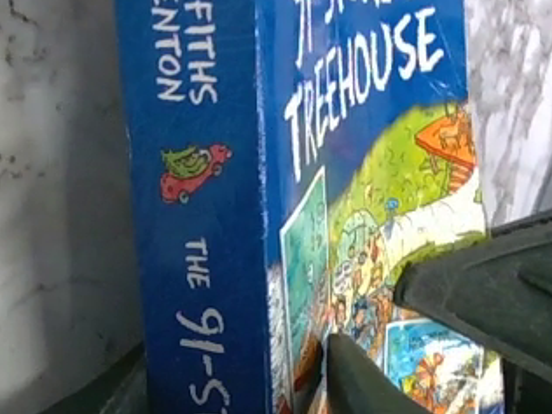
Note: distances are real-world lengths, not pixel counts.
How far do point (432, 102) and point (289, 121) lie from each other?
0.094m

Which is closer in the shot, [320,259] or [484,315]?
[320,259]

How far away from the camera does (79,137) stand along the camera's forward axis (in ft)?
0.427

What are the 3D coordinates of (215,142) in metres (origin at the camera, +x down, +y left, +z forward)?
(-0.009, 0.009, 0.101)

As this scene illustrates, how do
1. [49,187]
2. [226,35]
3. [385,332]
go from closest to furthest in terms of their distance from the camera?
[226,35] → [49,187] → [385,332]

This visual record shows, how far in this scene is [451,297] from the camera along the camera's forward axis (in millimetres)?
195

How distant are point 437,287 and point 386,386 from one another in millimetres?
92

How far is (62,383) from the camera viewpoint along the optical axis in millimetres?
128

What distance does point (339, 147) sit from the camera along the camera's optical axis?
0.153 meters

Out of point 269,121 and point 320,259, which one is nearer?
point 269,121

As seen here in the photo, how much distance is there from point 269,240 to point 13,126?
1.95 inches

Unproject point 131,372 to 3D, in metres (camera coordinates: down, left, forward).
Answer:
(0.028, 0.024, 0.113)

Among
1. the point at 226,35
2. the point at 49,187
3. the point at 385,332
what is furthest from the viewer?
the point at 385,332

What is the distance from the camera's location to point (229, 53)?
9.8 centimetres

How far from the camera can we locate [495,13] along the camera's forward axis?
34.6 cm

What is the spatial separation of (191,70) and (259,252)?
0.093 feet

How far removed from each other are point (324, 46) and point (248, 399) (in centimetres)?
7.0

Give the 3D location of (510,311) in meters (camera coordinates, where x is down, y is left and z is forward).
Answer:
(0.031, -0.068, 0.197)

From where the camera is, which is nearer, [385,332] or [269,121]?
[269,121]

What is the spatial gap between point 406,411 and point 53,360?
6.8cm

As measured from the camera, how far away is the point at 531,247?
19.5 centimetres

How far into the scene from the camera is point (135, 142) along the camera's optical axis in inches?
4.08

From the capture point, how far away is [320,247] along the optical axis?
0.139 meters
